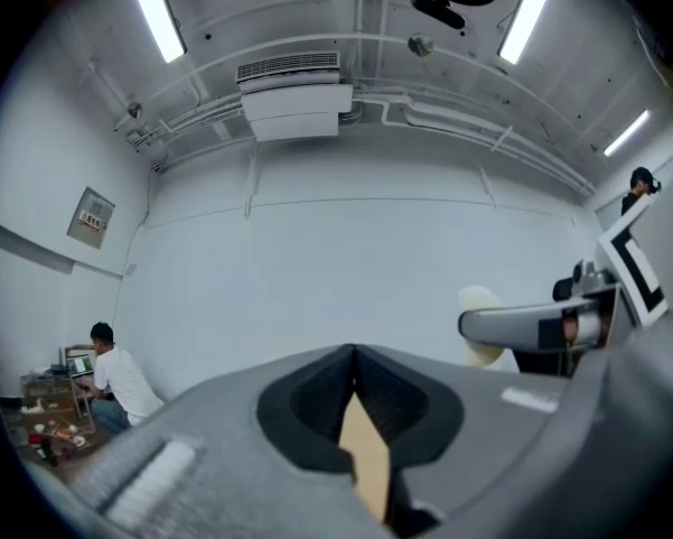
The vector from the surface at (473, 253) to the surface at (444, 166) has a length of one hundred one centimetres.
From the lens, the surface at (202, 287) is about one hundred sixteen centimetres away.
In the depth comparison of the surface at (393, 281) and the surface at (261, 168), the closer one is the surface at (393, 281).
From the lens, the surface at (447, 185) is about one hundred thirty-eight centimetres away.
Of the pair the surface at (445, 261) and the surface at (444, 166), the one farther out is the surface at (444, 166).
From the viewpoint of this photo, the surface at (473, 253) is one hundred twenty centimetres away.
